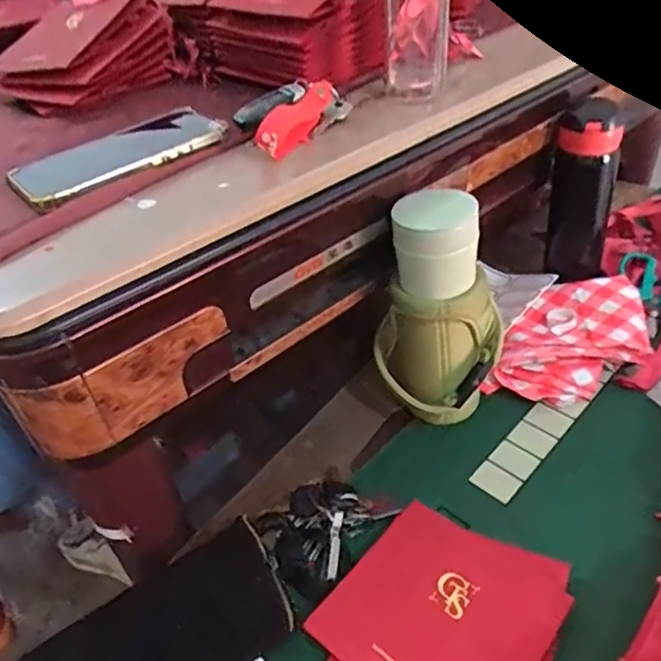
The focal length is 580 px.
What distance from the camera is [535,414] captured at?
56.7 centimetres

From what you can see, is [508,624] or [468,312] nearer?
[508,624]

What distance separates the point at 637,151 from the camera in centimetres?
86.7

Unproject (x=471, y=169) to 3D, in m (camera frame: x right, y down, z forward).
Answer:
(0.130, -0.150, 0.537)

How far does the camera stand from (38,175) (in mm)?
486

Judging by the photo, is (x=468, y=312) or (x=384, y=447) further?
(x=384, y=447)

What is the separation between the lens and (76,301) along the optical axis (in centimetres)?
34.0

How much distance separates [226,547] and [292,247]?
0.24 metres

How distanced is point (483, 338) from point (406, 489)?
0.490 feet

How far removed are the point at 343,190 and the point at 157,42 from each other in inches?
11.52

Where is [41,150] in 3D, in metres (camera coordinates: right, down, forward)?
(-0.269, -0.168, 0.538)

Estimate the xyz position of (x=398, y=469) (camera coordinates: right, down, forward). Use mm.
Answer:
(62, 126, 527)

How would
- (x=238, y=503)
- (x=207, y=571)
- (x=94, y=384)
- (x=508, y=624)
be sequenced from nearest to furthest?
(x=94, y=384), (x=508, y=624), (x=207, y=571), (x=238, y=503)

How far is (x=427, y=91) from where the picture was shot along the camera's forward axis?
518 mm

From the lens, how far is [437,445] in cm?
54.5

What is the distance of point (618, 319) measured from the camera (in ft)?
1.97

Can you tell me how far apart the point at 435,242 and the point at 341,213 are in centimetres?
7.7

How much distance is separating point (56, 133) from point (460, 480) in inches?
19.22

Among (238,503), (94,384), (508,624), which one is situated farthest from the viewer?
(238,503)

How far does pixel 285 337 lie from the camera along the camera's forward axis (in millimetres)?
471

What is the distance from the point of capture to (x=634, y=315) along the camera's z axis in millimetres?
603

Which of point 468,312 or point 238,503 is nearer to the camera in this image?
point 468,312

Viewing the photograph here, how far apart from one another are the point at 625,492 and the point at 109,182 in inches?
19.29
